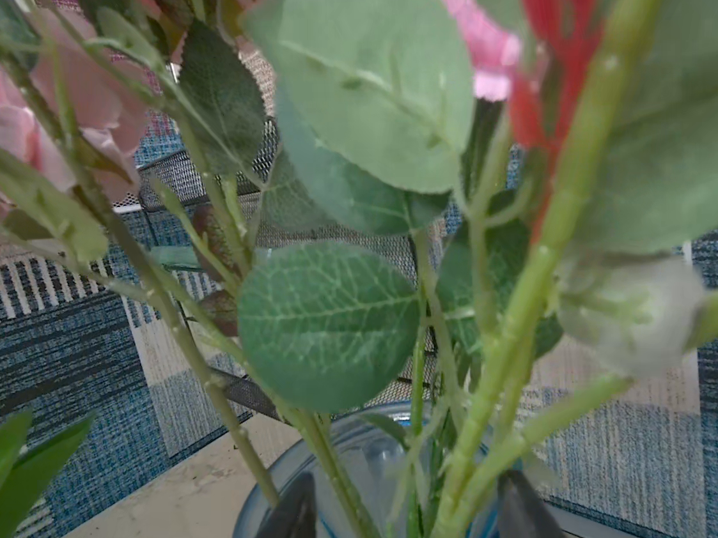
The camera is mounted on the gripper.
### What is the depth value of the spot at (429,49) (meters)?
0.062 meters

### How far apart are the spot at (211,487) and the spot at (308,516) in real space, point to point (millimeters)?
567 millimeters

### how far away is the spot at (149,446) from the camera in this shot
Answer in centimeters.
68.7 centimeters

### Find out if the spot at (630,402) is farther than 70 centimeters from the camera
No

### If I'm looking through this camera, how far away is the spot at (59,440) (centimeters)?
16.2 centimeters

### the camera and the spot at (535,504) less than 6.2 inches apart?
Yes

